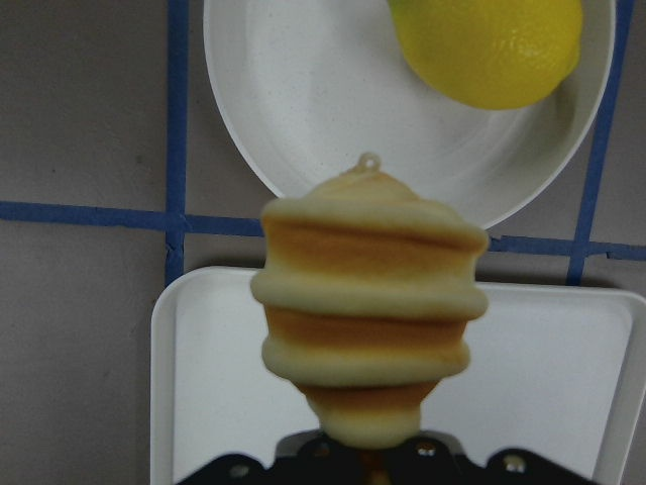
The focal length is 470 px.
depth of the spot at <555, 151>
approximately 244mm
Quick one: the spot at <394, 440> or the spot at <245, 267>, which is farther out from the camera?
the spot at <245, 267>
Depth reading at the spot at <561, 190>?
approximately 275mm
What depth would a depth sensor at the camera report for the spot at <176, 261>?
approximately 260mm
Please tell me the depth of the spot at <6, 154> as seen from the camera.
approximately 238mm
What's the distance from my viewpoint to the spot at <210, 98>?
approximately 242mm
